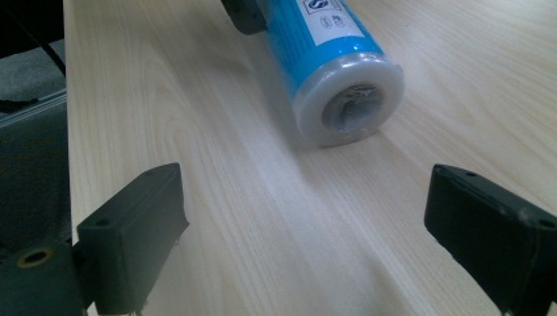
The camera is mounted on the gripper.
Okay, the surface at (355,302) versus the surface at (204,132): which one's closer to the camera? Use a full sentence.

From the camera's viewpoint, the closer of the surface at (355,302) and the surface at (204,132) is the surface at (355,302).

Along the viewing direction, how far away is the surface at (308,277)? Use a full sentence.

The camera sees the surface at (308,277) at a depth of 13.3 cm.

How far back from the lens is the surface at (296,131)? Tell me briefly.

The depth of the surface at (296,131) is 18.5 cm.

